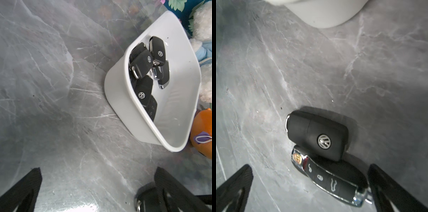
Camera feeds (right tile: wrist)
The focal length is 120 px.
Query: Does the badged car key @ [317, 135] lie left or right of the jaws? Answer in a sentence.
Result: In the photo, the badged car key @ [317, 135] is found to the right of the gripper.
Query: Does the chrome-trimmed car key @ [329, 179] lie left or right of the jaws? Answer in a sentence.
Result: In the photo, the chrome-trimmed car key @ [329, 179] is found to the right of the gripper.
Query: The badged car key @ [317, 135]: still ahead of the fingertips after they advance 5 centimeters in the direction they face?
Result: No.
